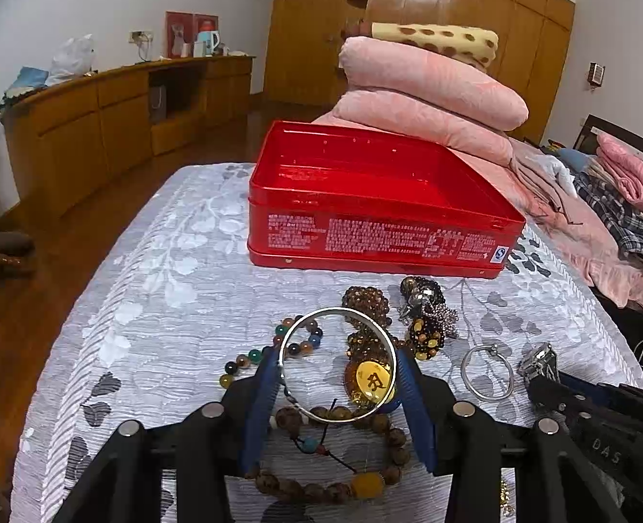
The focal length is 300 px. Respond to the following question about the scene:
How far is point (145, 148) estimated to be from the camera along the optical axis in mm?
1450

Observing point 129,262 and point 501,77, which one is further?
point 501,77

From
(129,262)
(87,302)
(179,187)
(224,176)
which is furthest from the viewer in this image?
(224,176)

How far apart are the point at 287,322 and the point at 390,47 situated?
3.070 ft

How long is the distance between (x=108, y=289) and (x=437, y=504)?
0.266m

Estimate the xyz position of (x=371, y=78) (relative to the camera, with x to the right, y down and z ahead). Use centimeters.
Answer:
(15.1, -58.9, 81.4)

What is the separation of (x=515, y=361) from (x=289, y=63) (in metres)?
4.037

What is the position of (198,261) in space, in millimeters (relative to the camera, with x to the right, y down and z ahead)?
(-101, -1, 230)

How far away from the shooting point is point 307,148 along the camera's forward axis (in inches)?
15.55

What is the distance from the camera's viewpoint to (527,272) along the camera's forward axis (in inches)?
11.12

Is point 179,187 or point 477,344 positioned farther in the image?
point 179,187

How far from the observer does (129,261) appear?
22.0 centimetres

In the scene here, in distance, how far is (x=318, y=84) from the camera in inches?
129.01

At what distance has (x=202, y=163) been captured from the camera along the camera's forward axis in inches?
62.10

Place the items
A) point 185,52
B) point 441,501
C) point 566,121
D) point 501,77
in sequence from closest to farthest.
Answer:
point 441,501 < point 185,52 < point 566,121 < point 501,77

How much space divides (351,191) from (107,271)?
0.946 feet

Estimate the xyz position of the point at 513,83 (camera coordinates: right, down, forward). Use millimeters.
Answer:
(2064, -2009, 2309)

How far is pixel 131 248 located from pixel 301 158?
0.853ft

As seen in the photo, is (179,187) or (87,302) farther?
(179,187)

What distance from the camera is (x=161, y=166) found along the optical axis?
1.501 metres

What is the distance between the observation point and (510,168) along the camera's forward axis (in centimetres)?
84.9

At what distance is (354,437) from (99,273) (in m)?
0.237

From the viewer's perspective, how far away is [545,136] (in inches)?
96.43
